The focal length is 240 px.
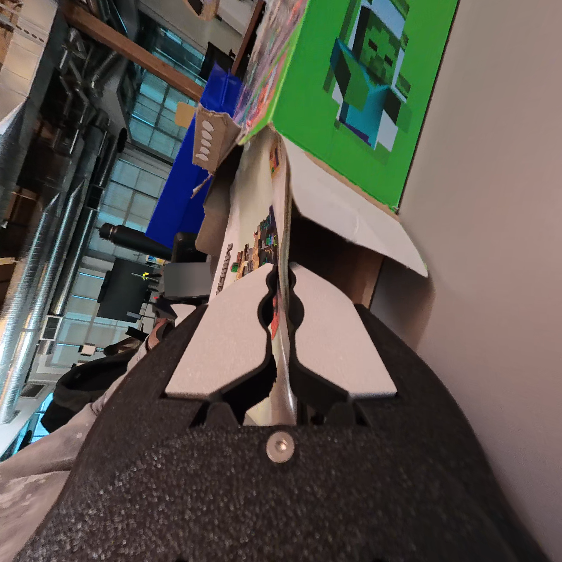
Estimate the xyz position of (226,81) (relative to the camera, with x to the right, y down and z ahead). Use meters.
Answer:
(-0.091, -0.335, 0.396)

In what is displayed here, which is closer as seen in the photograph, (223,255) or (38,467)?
(223,255)

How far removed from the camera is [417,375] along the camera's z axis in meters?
0.068

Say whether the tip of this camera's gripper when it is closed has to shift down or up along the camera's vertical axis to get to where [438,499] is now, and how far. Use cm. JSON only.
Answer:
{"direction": "down", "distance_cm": 4.8}

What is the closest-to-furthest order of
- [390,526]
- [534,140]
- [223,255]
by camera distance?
1. [390,526]
2. [534,140]
3. [223,255]

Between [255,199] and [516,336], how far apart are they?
0.540 feet

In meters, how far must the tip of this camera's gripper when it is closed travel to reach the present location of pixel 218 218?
0.150

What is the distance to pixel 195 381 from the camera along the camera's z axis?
67mm

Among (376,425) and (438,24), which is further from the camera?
(438,24)

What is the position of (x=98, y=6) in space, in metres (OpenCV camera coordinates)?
(-2.491, -3.759, 3.223)

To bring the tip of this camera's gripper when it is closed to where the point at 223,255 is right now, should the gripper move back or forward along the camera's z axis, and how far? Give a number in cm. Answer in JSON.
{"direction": "forward", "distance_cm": 10.1}

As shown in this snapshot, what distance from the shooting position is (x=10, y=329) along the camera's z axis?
413.5cm

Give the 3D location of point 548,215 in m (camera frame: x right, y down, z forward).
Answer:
(0.099, -0.024, 0.087)

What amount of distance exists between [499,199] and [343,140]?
76mm

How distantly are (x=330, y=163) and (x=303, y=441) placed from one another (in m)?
0.121

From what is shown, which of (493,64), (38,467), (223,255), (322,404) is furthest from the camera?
(38,467)

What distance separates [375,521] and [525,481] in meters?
0.073

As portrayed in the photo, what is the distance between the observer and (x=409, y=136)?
14.4 cm

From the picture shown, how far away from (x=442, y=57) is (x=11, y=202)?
648.4cm

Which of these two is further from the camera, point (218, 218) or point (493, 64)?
point (218, 218)

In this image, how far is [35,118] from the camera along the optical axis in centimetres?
293.4

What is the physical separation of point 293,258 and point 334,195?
0.320 feet

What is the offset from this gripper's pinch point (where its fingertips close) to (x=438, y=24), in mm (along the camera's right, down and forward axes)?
(97, -149, 1)

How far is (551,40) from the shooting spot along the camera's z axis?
101 millimetres

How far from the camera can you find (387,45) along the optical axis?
13.1cm

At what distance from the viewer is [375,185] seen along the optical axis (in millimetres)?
136

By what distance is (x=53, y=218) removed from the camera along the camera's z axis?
4.727 meters
